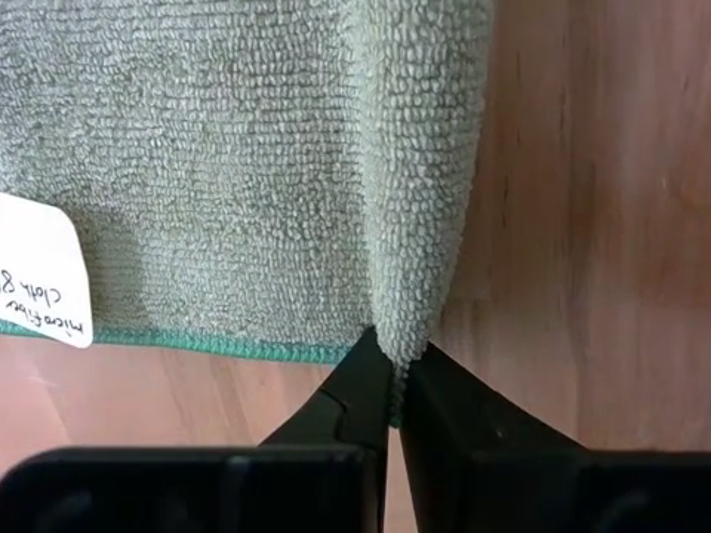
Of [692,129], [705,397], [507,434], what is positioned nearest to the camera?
[507,434]

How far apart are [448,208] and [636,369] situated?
5.7 cm

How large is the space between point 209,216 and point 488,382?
75mm

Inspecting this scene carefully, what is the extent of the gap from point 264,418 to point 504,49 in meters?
0.11

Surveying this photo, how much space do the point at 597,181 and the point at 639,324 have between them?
0.03 meters

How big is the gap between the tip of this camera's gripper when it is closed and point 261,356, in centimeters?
3.6

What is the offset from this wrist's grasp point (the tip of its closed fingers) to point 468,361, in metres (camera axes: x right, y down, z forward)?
(0.016, 0.002, 0.002)

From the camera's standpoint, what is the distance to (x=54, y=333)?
130 mm

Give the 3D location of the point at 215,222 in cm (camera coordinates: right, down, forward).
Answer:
(-3.2, -1.0, 10.8)

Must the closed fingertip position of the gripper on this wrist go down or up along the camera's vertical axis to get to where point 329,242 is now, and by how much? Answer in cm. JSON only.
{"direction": "up", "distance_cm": 2.5}

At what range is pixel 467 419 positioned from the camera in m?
0.06

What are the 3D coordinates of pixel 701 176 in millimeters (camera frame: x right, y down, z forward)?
(61, -16, 84)

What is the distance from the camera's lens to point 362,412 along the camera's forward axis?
0.218ft

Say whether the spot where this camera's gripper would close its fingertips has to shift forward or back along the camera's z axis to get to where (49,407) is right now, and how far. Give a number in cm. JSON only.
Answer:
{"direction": "forward", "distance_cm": 4.3}

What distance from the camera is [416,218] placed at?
3.39 inches

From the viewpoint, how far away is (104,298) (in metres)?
0.12

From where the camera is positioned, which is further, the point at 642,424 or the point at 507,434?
the point at 642,424

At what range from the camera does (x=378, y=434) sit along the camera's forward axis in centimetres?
6.1

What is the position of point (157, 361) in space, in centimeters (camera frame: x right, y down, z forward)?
(-5.5, 2.7, 13.3)

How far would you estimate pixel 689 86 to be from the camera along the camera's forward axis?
0.08 m

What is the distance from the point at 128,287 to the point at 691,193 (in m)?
0.12

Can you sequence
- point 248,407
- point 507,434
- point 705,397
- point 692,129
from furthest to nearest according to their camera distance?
point 248,407 → point 705,397 → point 692,129 → point 507,434

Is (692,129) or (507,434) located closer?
(507,434)

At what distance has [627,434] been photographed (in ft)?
0.36

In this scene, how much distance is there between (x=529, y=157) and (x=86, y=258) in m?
0.11

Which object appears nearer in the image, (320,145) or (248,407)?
(320,145)

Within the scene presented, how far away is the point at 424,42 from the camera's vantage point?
76 mm
